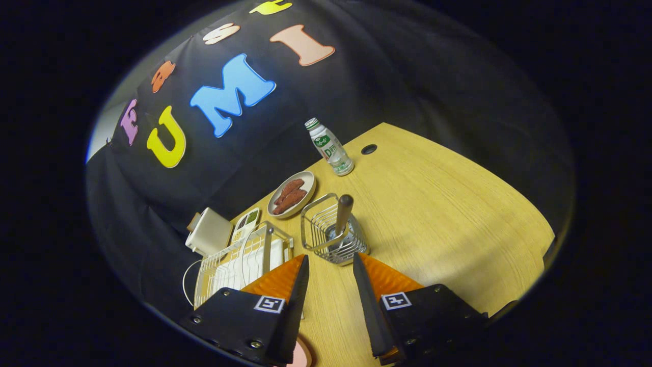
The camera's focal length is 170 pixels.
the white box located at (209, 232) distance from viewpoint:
51.2 cm
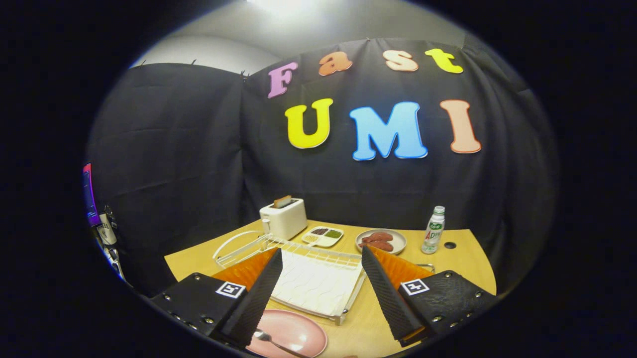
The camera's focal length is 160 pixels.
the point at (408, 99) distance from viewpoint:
59.5 cm
